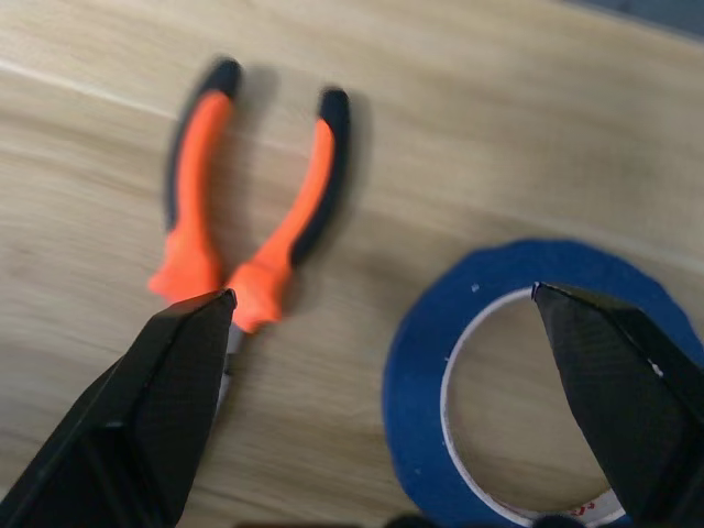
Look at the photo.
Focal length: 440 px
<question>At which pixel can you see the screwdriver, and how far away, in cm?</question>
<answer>not visible</answer>
